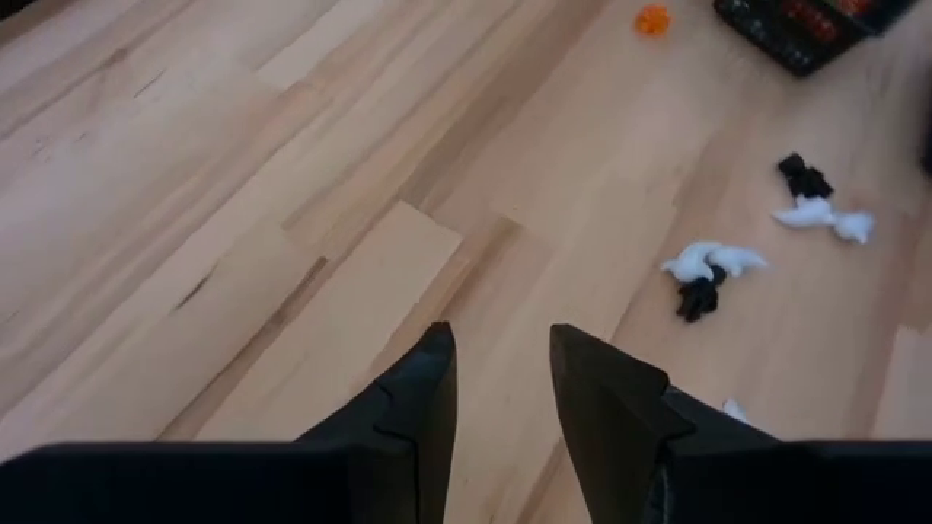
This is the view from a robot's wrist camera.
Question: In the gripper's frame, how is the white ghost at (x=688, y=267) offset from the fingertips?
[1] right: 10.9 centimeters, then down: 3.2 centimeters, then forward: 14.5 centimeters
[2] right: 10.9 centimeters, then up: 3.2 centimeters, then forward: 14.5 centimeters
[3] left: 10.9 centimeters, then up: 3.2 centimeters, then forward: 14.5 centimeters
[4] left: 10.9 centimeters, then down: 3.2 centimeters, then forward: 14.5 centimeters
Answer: 1

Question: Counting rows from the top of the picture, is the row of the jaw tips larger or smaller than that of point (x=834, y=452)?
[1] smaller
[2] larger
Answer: 1

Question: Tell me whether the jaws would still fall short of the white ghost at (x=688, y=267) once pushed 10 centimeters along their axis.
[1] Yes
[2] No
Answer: 1

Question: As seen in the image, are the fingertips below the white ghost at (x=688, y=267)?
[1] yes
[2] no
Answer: 1

